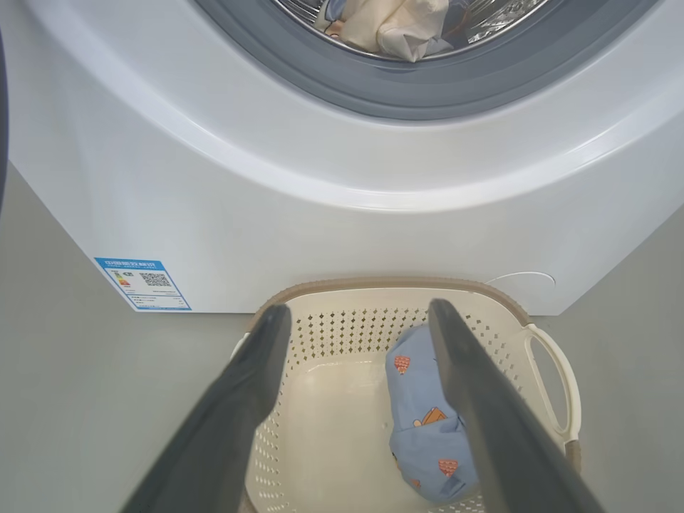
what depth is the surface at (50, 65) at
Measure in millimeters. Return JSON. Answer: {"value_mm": 210}
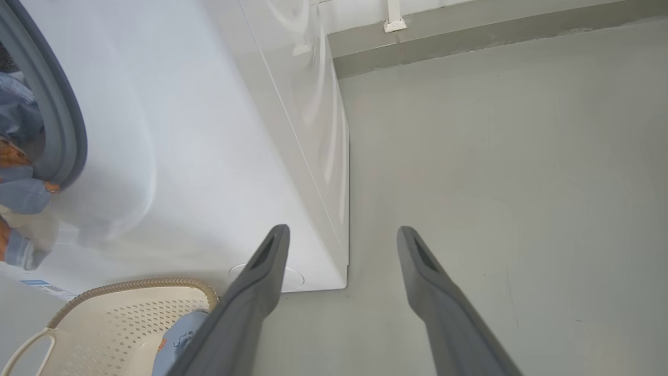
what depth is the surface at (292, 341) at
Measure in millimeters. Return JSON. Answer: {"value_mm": 391}
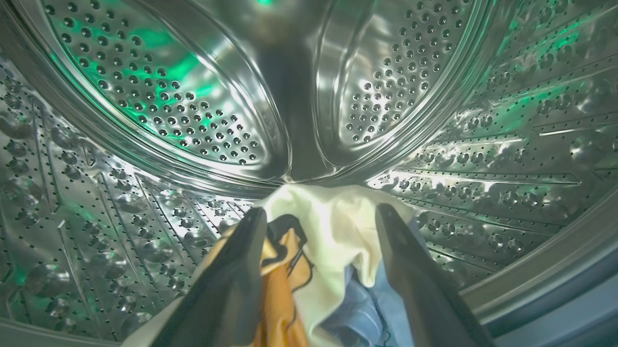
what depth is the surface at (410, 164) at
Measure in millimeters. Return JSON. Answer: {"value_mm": 360}
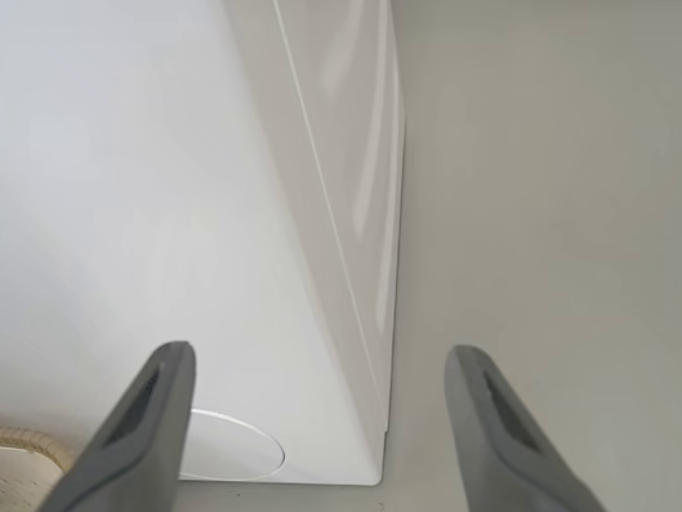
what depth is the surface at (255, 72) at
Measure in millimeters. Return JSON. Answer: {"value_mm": 183}
